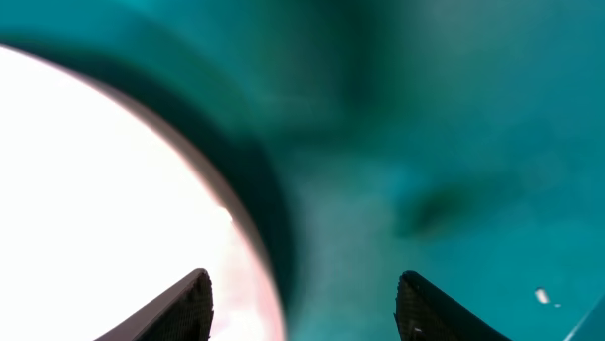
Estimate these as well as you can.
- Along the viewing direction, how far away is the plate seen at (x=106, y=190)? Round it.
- That's 11 centimeters.
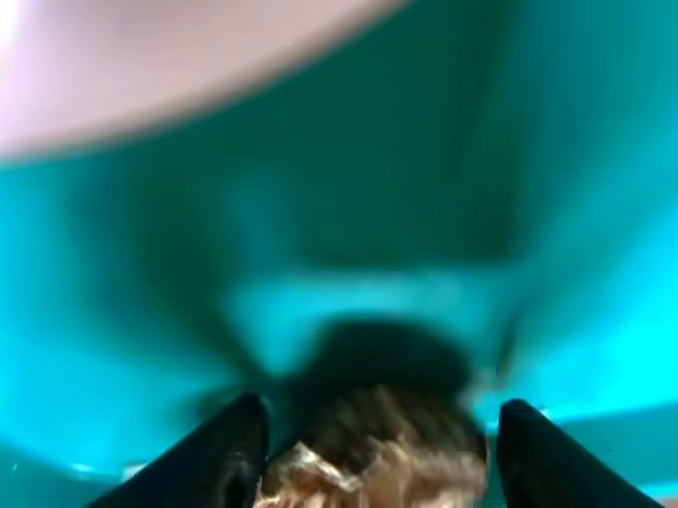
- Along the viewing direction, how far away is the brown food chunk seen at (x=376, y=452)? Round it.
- That's 9 centimeters.
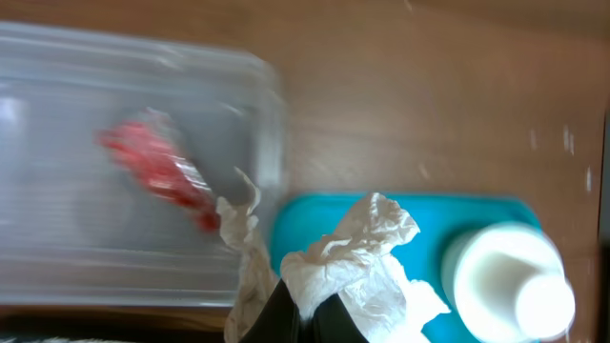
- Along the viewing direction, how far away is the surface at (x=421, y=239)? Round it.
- That's 34 centimeters.
